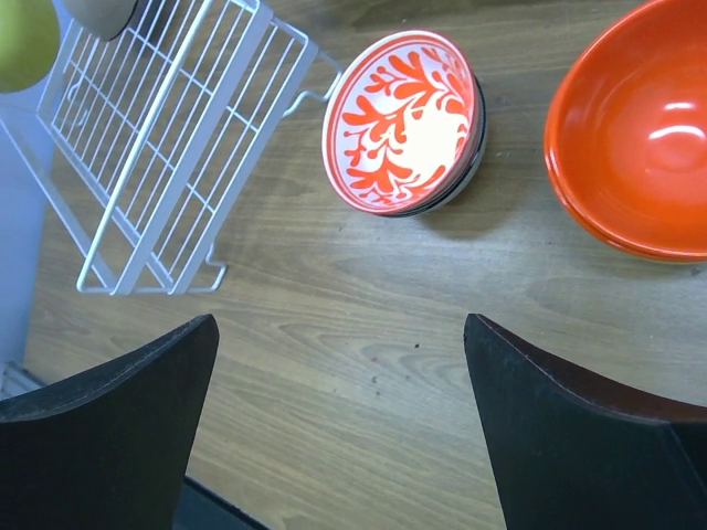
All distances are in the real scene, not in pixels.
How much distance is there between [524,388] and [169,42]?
59.0 cm

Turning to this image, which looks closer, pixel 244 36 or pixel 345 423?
pixel 244 36

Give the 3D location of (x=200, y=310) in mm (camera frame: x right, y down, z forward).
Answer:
(-168, 47, 466)

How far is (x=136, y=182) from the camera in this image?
547mm

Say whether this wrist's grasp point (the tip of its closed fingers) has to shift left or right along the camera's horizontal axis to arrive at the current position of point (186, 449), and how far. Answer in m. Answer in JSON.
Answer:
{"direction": "left", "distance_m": 0.042}

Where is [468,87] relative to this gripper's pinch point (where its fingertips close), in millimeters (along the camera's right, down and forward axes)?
(69, -121, 94)

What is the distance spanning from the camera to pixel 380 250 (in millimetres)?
354

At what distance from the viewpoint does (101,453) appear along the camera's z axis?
0.082 meters

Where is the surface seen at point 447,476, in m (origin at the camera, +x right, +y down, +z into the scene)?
(0.066, 0.151, 0.312)

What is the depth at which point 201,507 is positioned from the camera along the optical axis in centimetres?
44.1

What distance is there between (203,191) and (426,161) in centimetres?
27.5

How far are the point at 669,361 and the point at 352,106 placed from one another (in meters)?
0.257

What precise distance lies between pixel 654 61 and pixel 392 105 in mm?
163

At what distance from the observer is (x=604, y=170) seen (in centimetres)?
20.8

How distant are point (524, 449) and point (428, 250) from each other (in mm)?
243

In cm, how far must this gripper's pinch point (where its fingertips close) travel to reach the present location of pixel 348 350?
22.0

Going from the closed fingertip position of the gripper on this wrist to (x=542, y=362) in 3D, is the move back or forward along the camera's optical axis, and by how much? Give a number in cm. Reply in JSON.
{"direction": "back", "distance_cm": 5.2}

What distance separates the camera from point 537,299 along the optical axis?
0.288m

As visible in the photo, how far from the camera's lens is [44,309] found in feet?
2.165

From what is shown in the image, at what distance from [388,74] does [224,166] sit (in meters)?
0.228

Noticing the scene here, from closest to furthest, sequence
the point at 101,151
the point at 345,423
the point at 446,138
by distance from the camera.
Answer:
1. the point at 446,138
2. the point at 345,423
3. the point at 101,151

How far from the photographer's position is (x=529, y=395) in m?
0.092

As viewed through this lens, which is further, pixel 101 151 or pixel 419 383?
pixel 101 151

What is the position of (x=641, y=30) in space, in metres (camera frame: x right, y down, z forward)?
(0.122, -0.101, 0.183)

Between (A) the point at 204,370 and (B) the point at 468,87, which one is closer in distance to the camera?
(A) the point at 204,370

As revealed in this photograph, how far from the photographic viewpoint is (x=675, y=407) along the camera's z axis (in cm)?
6.9

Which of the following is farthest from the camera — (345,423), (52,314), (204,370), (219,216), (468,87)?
(52,314)
